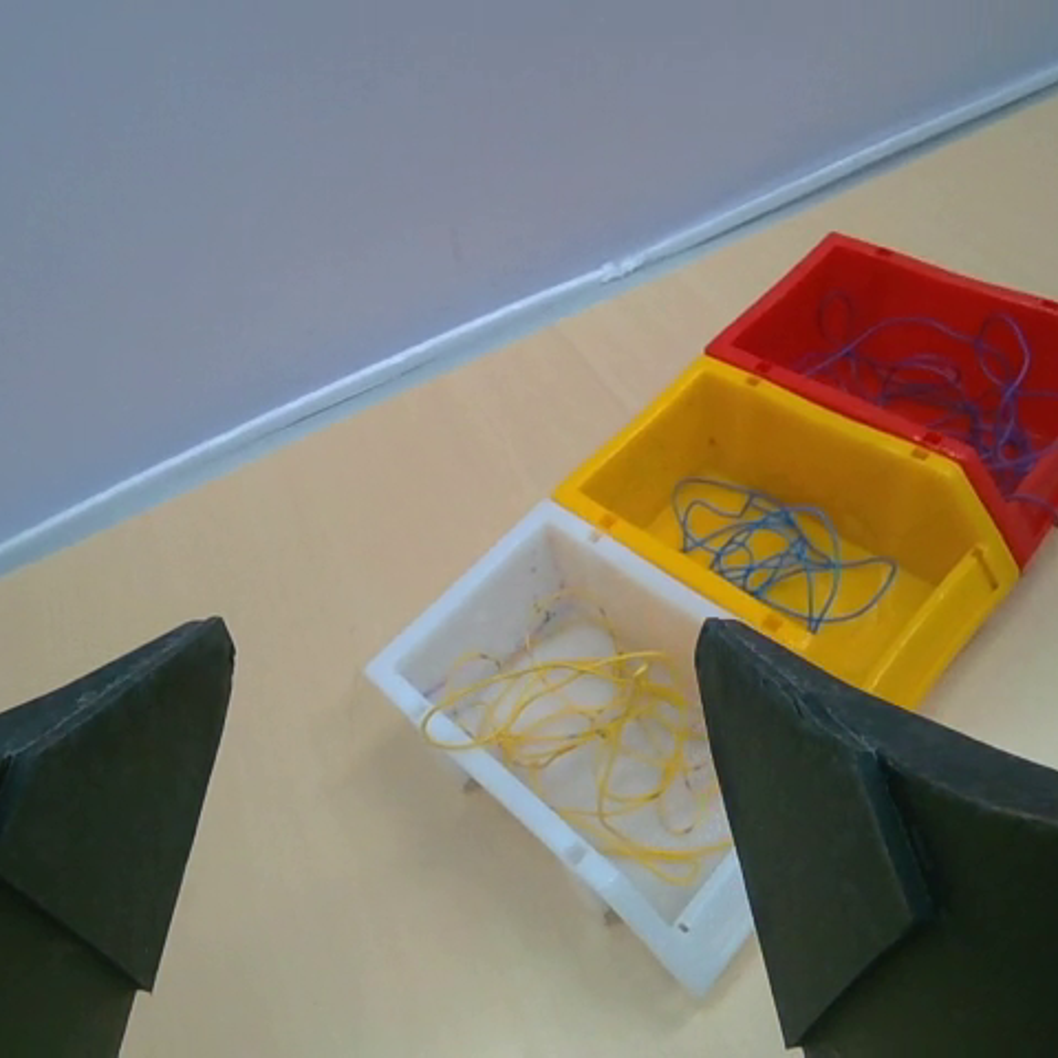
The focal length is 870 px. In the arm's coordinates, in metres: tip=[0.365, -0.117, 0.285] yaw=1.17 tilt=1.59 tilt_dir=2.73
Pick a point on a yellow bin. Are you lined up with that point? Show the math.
Yellow bin: at (898, 501)
Where the gripper would land if lowered straight down: (617, 994)
Gap right in the image ≈ 0.157 m
Gap up in the image ≈ 0.189 m
Image right, in the arm's axes = (cos(yaw), sin(yaw)) = (cos(1.17), sin(1.17)) = (0.390, 0.921)
Image up, in the arm's axes = (-sin(yaw), cos(yaw)) = (-0.921, 0.390)
Move = gap right × image right + gap up × image up = 0.157 × (0.390, 0.921) + 0.189 × (-0.921, 0.390) = (-0.113, 0.218) m
New position = tip + move = (0.365, -0.117) + (-0.113, 0.218) = (0.252, 0.101) m
Distance to move = √((-0.113)² + 0.218²) = 0.246 m
Lined up (within 0.02 m)? 0.246 ≥ 0.02, so no
